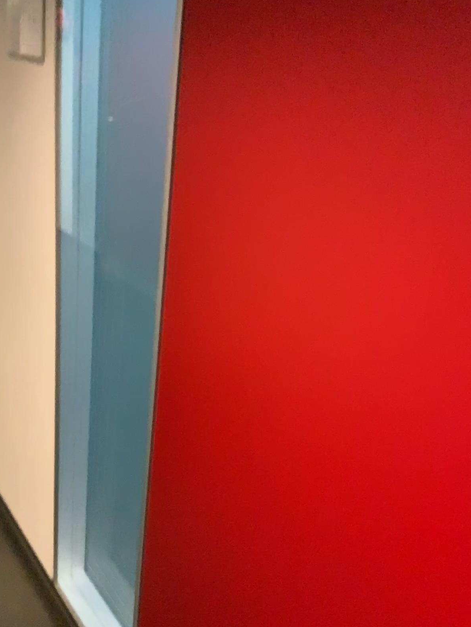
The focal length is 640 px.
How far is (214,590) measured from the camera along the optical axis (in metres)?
1.13

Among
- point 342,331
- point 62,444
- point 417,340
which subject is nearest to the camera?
point 417,340

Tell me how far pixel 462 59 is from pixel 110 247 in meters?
1.03

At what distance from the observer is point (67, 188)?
143 centimetres

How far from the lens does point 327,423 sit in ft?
2.73

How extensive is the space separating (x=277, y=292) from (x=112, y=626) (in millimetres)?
1251

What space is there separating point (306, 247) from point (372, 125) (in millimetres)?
176

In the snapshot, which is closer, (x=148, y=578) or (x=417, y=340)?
(x=417, y=340)

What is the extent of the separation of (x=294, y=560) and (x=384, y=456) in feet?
0.89

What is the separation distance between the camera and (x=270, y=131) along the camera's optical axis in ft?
2.75

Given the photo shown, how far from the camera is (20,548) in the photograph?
2094 millimetres

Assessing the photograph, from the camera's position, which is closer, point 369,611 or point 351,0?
point 351,0

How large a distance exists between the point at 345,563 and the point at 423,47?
2.08 ft

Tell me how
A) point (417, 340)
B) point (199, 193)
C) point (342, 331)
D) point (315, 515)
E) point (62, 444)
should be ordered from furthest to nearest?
point (62, 444)
point (199, 193)
point (315, 515)
point (342, 331)
point (417, 340)

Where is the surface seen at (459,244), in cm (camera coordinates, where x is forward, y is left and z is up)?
(64, -22, 7)

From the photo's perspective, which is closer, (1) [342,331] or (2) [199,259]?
(1) [342,331]

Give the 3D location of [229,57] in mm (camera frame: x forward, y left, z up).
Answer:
(882, 8, 352)

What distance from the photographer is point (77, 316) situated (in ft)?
5.11

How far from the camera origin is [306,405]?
86 cm

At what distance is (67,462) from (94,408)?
0.17 m

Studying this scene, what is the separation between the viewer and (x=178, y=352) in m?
1.10

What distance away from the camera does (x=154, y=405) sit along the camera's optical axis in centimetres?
119

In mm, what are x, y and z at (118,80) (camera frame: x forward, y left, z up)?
(1365, 248, 494)
